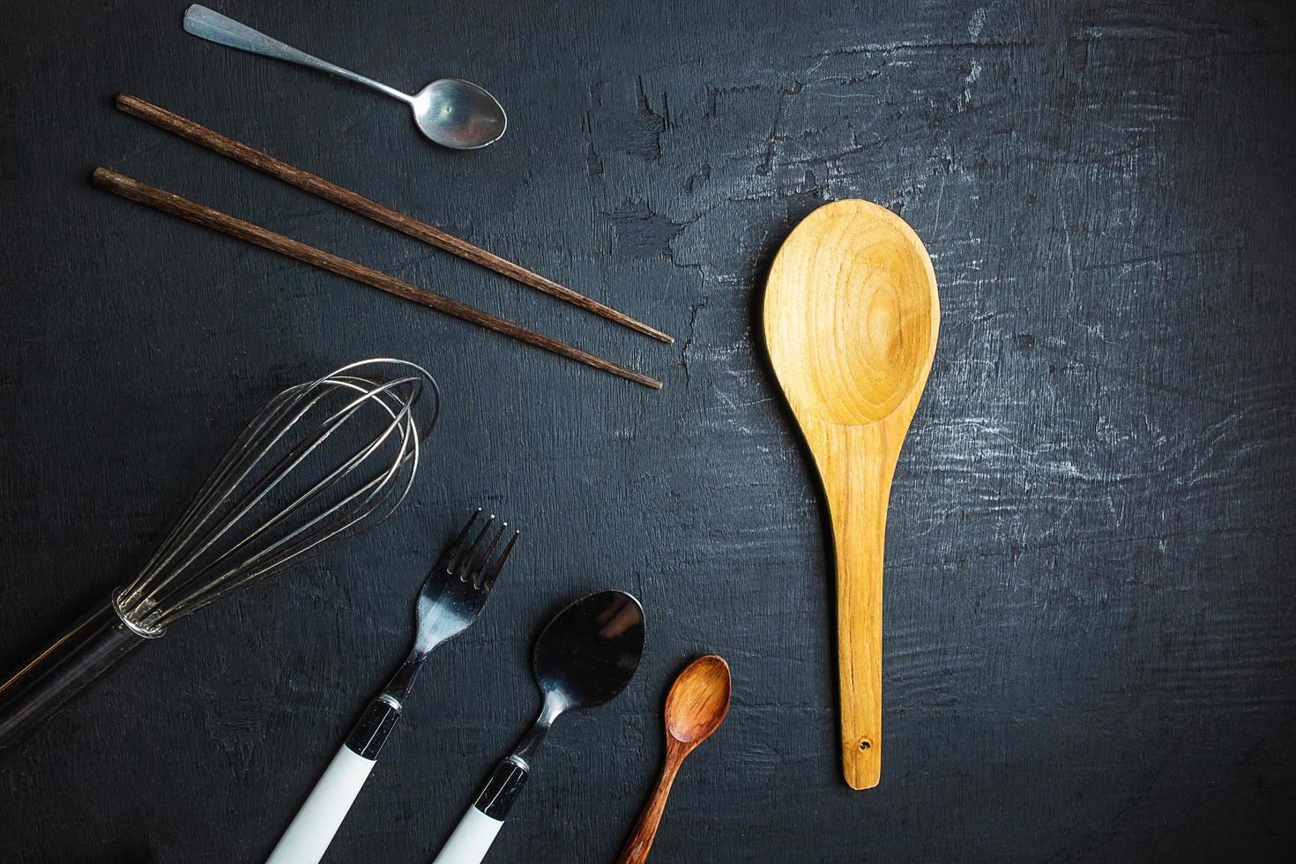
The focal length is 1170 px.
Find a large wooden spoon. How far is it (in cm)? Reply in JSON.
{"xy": [852, 413], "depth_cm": 46.5}
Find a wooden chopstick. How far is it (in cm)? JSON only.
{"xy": [369, 210], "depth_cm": 43.6}
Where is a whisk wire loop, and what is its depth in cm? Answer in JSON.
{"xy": [286, 491], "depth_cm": 43.4}
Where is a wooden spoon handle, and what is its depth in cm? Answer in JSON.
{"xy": [860, 601], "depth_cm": 46.7}
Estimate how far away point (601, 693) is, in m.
0.45
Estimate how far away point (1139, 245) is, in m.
0.50
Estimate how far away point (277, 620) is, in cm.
43.5
